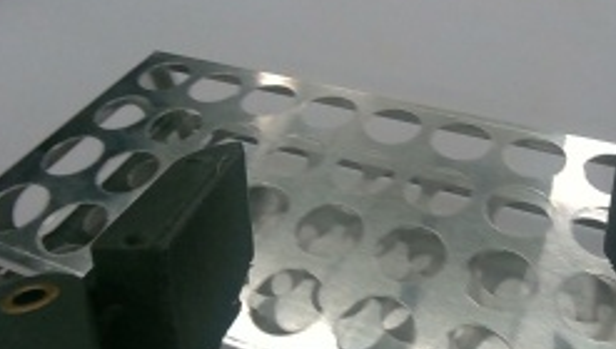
**Question:** Depth of the empty perforated metal rack at (x=400, y=245) from the viewer in centimetres? Return JSON.
**Answer:** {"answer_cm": 14.0}

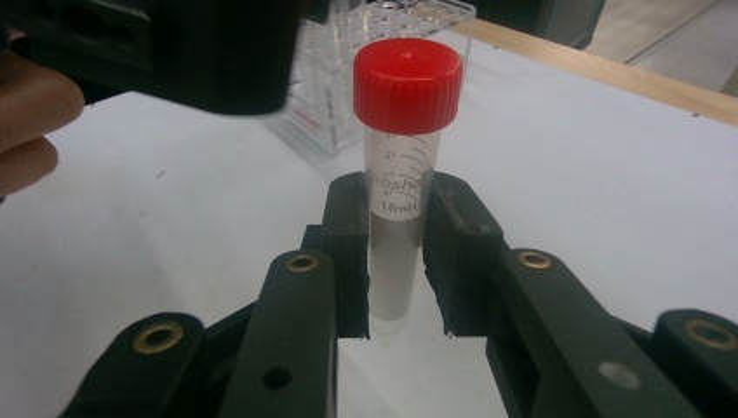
**Question:** Depth of pixel (x=342, y=354) from the viewer in centimetres? Return JSON.
**Answer:** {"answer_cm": 18.9}

